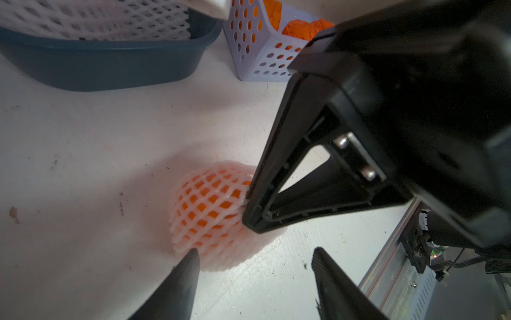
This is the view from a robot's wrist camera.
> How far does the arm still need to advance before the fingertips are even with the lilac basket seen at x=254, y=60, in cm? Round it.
about 16 cm
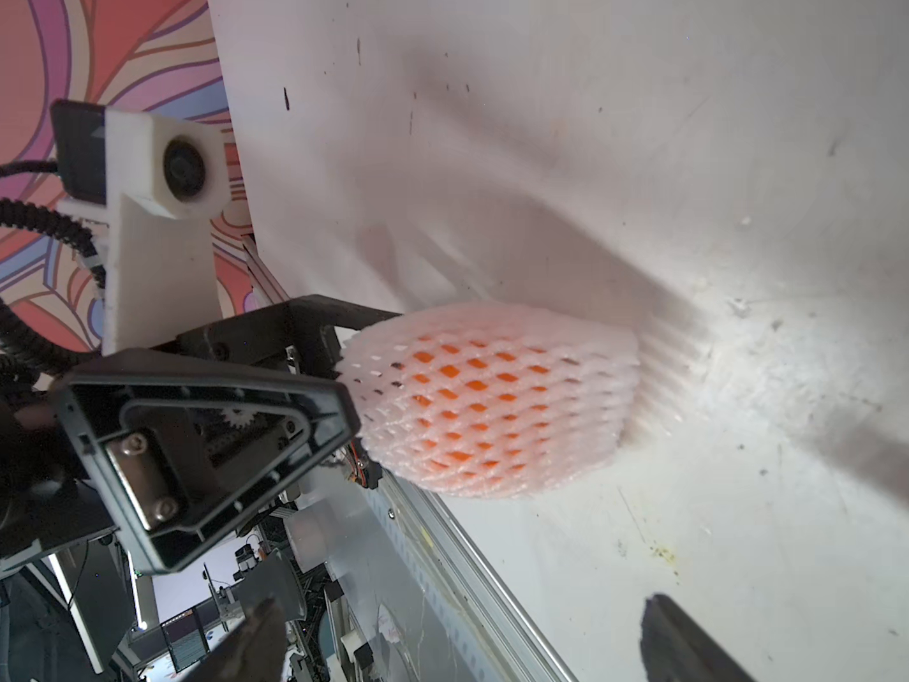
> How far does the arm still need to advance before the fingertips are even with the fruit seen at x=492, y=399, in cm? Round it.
about 5 cm
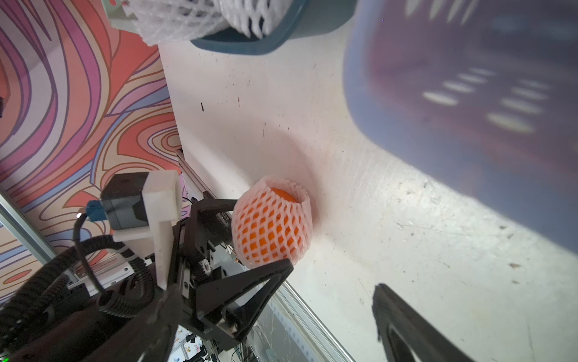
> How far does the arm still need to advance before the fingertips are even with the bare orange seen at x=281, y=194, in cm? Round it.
about 12 cm
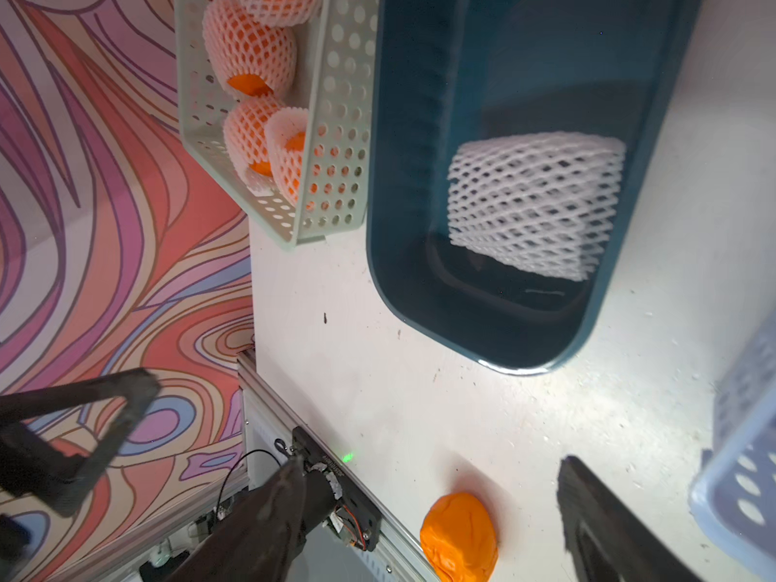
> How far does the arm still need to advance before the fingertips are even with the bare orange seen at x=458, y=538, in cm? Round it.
about 10 cm
